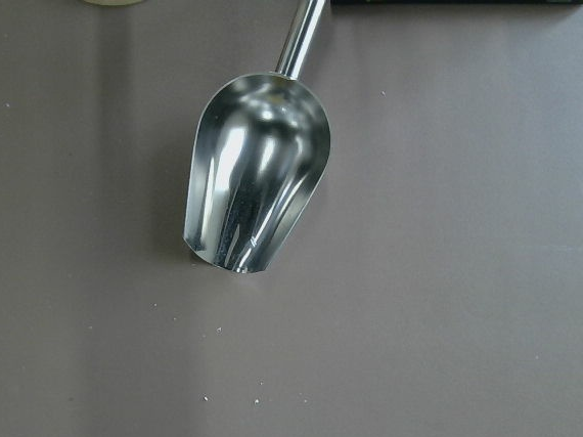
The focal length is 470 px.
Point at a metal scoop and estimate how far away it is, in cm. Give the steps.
Pixel: (263, 133)
Edge pixels: (200, 121), (330, 145)
Span in pixels = √((330 − 200)² + (145 − 121)²) = 132 px
Physical span ≈ 9.3 cm
Distance from the camera = focal length × physical span / span in pixels = 470 × 9.3 / 132 = 33.1 cm
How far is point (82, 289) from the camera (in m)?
0.375
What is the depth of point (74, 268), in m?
0.376
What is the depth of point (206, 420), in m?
0.370
